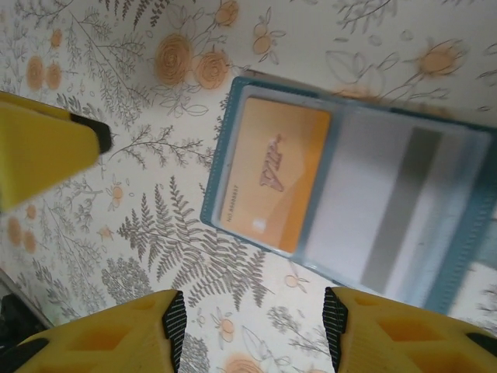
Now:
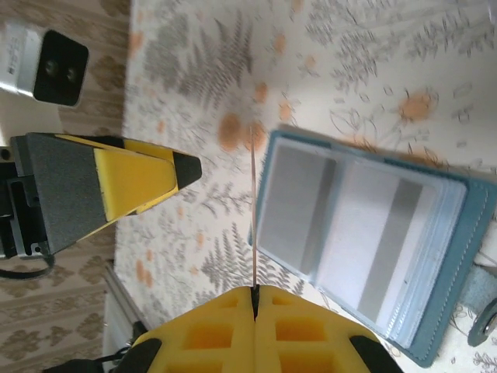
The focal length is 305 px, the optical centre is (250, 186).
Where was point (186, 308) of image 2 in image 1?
[92, 280]
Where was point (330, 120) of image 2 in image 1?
[325, 61]
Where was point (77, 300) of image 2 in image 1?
out of view
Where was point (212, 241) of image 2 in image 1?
[136, 197]
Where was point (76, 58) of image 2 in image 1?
moved
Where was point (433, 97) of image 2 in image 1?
[461, 51]
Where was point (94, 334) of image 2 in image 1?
out of view
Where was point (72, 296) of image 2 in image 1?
out of view
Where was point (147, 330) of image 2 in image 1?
[25, 305]
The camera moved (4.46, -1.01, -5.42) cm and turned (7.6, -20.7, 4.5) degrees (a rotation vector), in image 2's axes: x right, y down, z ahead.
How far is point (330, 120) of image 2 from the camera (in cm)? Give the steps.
In image 1: (325, 61)
Lens distortion: small
Corrected for the turn = (325, 61) rotated by (-7.6, 20.7, -4.5) degrees = (441, 79)
Disparity in x = 441 - 330 = 111 px
Pixels from centre = 441 - 250 = 191 px
Depth = (focal length · move right - pixels from centre · move ahead) / disparity = (305 · 4.46 - 191 · (-5.42)) / 111 = (1360.3 - (-1035.22)) / 111 = 2395.52 / 111 = 21.6 cm
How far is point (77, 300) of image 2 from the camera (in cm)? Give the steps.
In image 1: out of view, so can't triangulate
Estimated depth ≈ 66.2 cm
